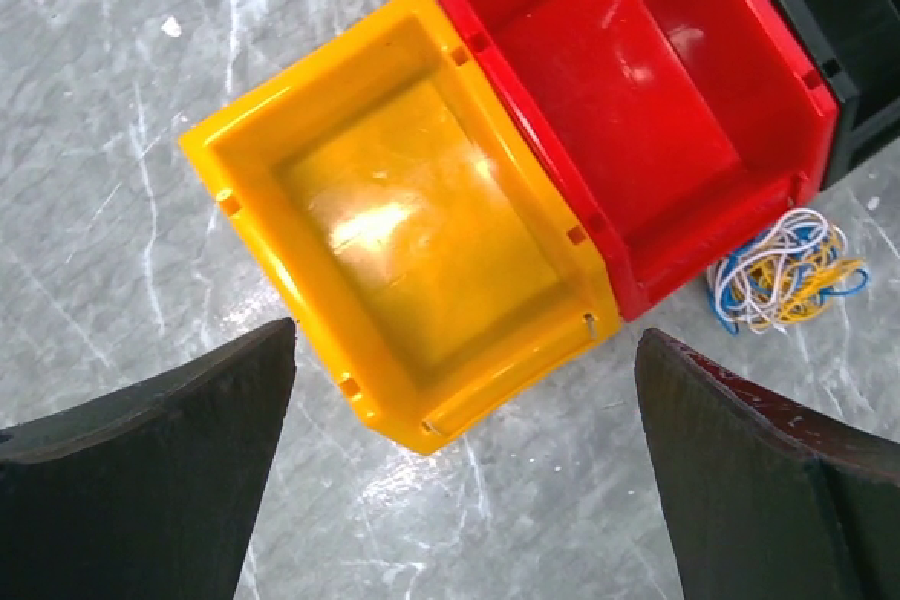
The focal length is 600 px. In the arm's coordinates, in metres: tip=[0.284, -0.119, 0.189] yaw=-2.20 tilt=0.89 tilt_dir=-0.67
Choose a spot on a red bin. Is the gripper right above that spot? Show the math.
Red bin: at (631, 42)
Where the gripper would land: (459, 302)
Gap right in the picture ≈ 0.092 m
Gap up in the picture ≈ 0.142 m
Picture right, in the arm's axes = (cos(yaw), sin(yaw)) = (cos(-2.20), sin(-2.20)) = (-0.589, -0.808)
Picture up, in the arm's axes = (-sin(yaw), cos(yaw)) = (0.808, -0.589)
Move = gap right · picture right + gap up · picture up = 0.092 · (-0.589, -0.808) + 0.142 · (0.808, -0.589) = (0.061, -0.158) m
Goal = tip + move = (0.284, -0.119) + (0.061, -0.158) = (0.345, -0.277) m
Length of the move = √(0.061² + (-0.158)²) = 0.169 m
Lined up (within 0.02 m)? 0.169 ≥ 0.02, so no
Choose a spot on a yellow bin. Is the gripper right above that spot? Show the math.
Yellow bin: at (375, 175)
Where the gripper would land: (459, 302)
Gap right in the picture ≈ -0.045 m
Gap up in the picture ≈ 0.067 m
Picture right, in the arm's axes = (cos(yaw), sin(yaw)) = (cos(-2.20), sin(-2.20)) = (-0.589, -0.808)
Picture up, in the arm's axes = (-sin(yaw), cos(yaw)) = (0.808, -0.589)
Move = gap right · picture right + gap up · picture up = -0.045 · (-0.589, -0.808) + 0.067 · (0.808, -0.589) = (0.081, -0.003) m
Goal = tip + move = (0.284, -0.119) + (0.081, -0.003) = (0.365, -0.122) m
Length of the move = √(0.081² + (-0.003)²) = 0.081 m
Lined up (within 0.02 m)? 0.081 ≥ 0.02, so no
